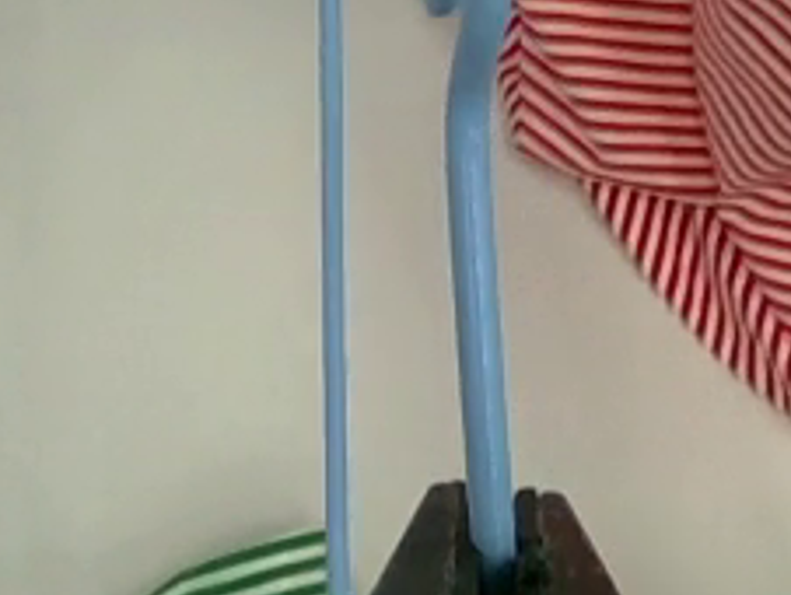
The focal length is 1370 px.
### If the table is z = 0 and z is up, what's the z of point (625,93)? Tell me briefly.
Point (625,93) is 6.2 cm above the table.

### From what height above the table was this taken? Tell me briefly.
The lens's height over the table is 54.7 cm.

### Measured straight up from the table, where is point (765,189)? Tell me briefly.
Point (765,189) is 7.4 cm above the table.

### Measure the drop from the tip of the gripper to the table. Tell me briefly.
To bring its tips level with the table, the hand must descend 40.8 cm.

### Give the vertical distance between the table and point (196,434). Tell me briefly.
Relative to the table, the height of point (196,434) is 0.0 cm.

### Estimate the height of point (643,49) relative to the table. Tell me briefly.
Point (643,49) is 7.8 cm above the table.

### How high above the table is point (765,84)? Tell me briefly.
Relative to the table, the height of point (765,84) is 13.2 cm.

